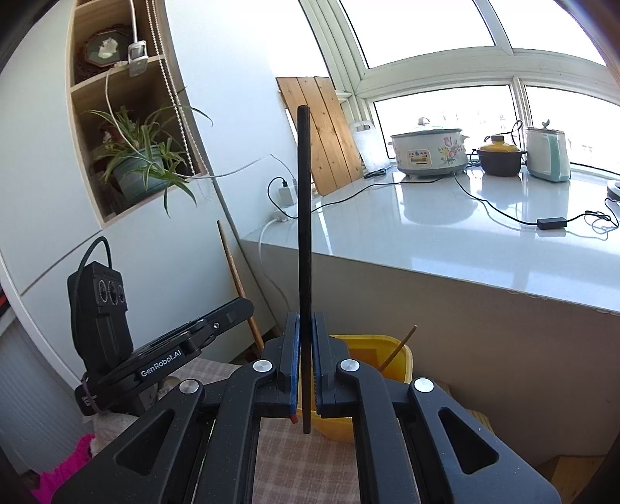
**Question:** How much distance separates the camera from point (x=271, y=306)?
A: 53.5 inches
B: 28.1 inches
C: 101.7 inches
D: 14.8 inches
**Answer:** B: 28.1 inches

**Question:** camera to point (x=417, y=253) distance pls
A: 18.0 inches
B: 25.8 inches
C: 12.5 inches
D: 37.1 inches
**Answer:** C: 12.5 inches

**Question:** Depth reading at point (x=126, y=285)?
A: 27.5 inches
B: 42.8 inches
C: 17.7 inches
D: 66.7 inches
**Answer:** C: 17.7 inches

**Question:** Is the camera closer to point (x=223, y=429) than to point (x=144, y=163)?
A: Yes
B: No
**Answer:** A: Yes

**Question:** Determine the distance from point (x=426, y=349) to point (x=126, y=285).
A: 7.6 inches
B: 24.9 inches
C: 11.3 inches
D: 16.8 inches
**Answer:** B: 24.9 inches

